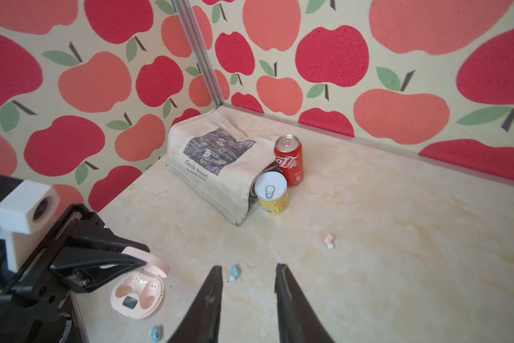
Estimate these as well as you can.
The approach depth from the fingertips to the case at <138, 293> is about 6 cm.
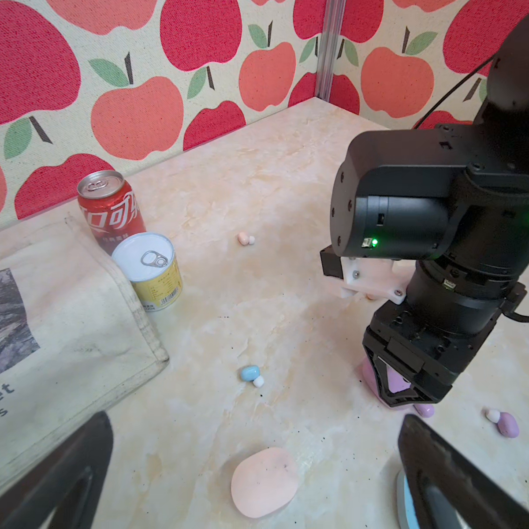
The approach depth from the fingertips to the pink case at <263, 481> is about 8 cm.
